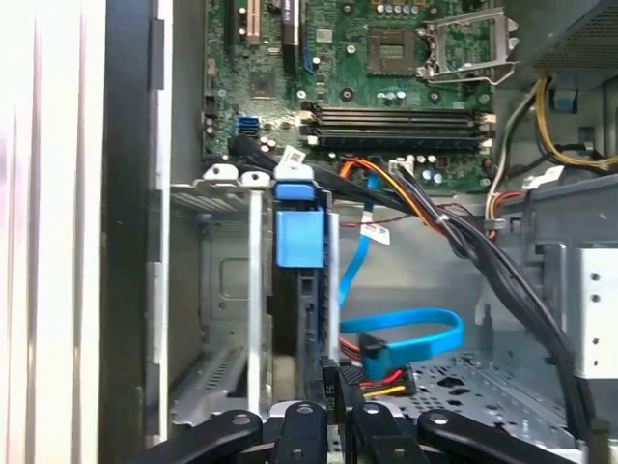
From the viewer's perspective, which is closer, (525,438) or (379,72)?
(525,438)

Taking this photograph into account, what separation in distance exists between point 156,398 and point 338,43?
0.981 feet

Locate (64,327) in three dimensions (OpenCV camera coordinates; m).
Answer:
(-0.211, 0.078, 0.329)

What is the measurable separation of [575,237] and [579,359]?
3.22 inches

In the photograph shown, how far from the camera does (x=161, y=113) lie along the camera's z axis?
169 millimetres

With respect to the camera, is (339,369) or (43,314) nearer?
(339,369)

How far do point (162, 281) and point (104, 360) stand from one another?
40mm

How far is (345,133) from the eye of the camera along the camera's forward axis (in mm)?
298

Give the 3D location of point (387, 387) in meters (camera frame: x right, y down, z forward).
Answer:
(0.037, 0.069, 0.176)

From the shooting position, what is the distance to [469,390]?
273mm

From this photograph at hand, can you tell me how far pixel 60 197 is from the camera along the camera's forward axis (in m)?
0.33

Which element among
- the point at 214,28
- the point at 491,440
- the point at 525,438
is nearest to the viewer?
the point at 491,440

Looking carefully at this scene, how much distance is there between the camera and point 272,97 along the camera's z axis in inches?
12.64

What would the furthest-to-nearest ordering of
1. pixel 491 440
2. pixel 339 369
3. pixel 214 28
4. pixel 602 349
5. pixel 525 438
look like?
pixel 214 28
pixel 525 438
pixel 602 349
pixel 339 369
pixel 491 440

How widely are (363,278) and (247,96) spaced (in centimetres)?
18.6

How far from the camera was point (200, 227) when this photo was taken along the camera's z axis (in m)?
0.33

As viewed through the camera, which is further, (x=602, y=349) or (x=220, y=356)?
(x=220, y=356)

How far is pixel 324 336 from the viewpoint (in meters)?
0.19

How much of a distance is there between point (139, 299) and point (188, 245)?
0.14 meters

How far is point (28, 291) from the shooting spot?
1.077 feet

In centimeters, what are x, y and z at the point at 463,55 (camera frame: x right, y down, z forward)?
(13.5, -15.7, 32.6)

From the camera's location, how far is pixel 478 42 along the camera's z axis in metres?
0.33

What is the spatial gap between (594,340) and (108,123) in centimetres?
24.3
